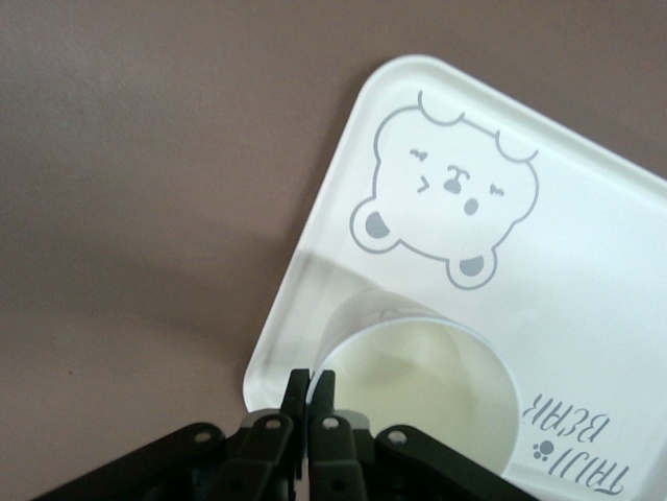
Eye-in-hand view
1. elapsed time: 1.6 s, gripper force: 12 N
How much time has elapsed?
1.6 s
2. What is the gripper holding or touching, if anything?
It seems to be gripping the cup's rim
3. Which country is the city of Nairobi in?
Kenya
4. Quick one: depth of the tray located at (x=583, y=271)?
9.7 inches.
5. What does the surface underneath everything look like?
A plain brown surface
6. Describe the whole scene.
A white tray with a grey cartoon bear face and some upside-down lettering lies on a plain brown surface. A white cup stands on the tray, and the black jaws of a gripper are at its rim.
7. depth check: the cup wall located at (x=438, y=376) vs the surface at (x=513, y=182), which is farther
The surface at (x=513, y=182).
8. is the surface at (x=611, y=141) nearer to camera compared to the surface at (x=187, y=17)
No.
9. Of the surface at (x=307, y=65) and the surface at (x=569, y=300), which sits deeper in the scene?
The surface at (x=569, y=300).
